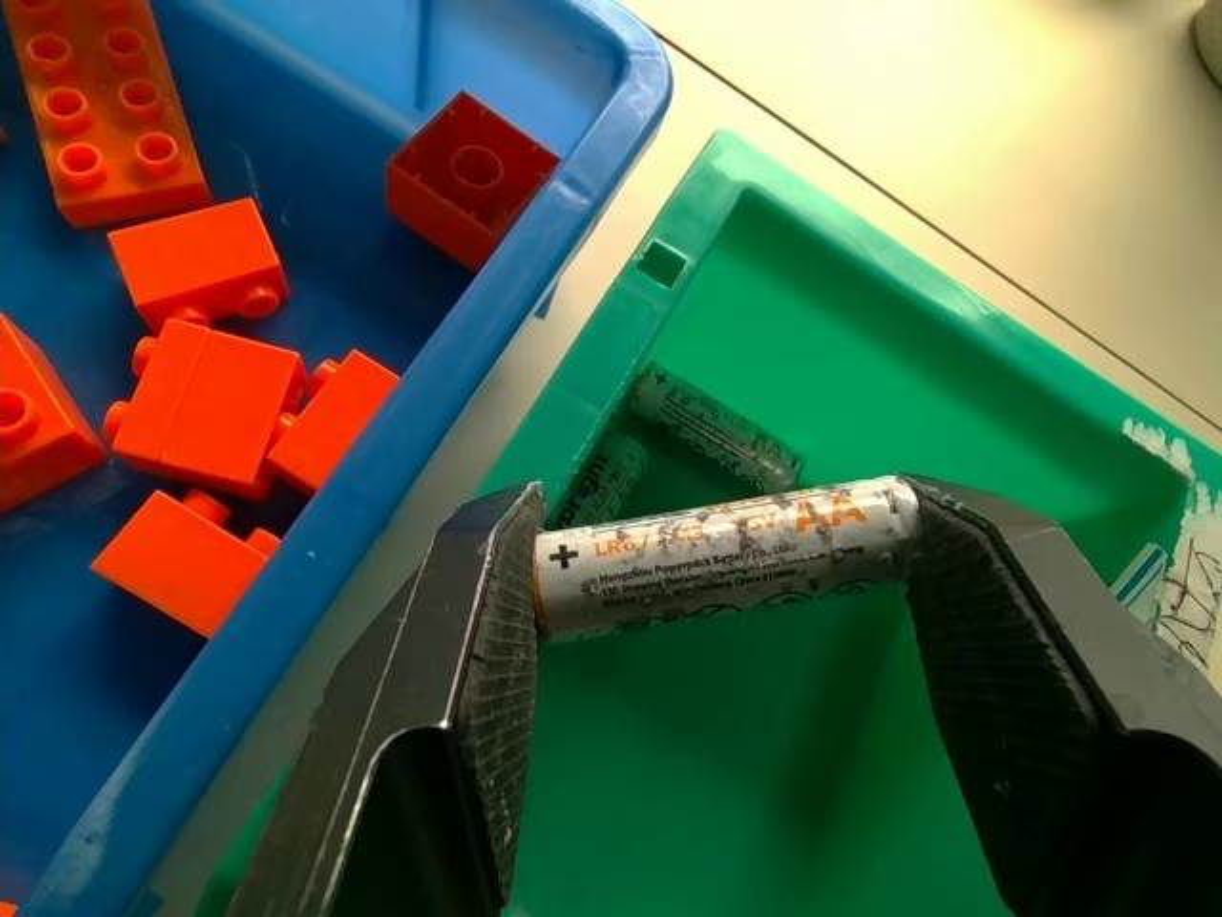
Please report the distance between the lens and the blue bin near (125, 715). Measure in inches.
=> About 5.7 inches.
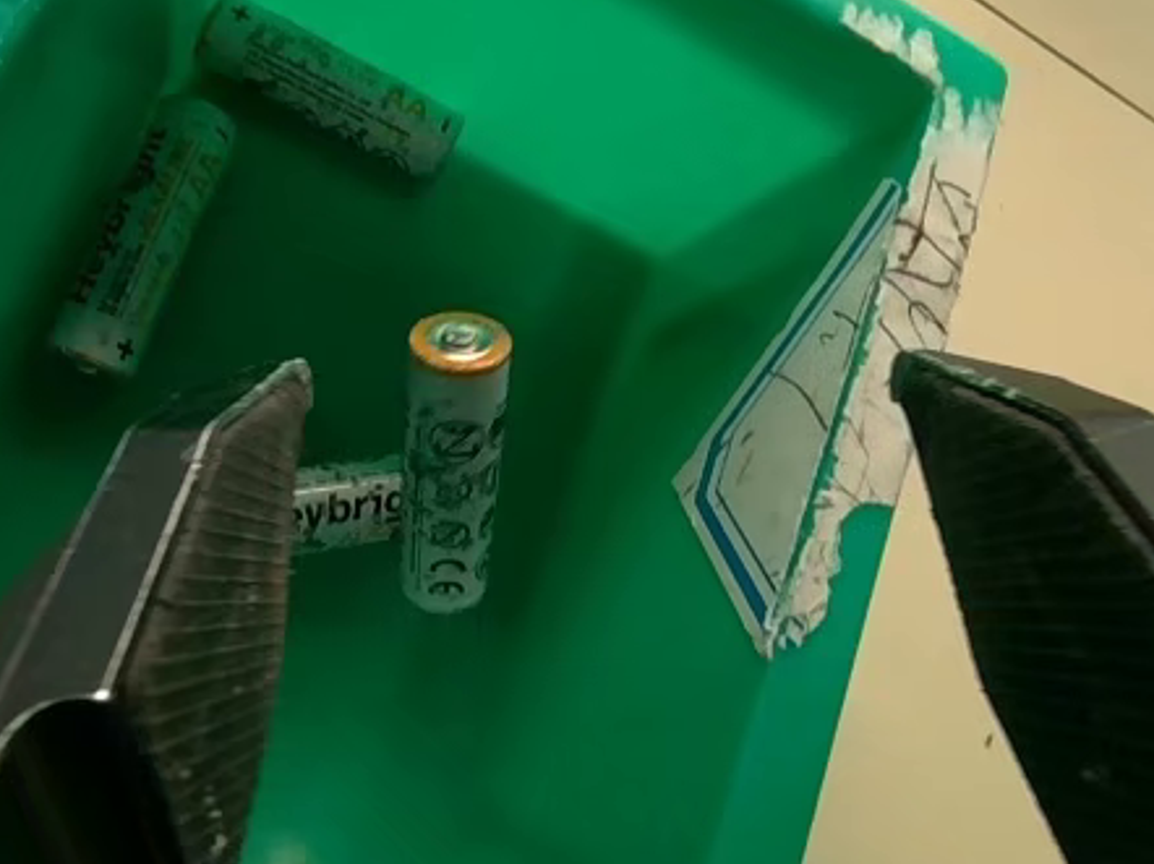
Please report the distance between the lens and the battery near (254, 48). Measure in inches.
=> About 7.4 inches.
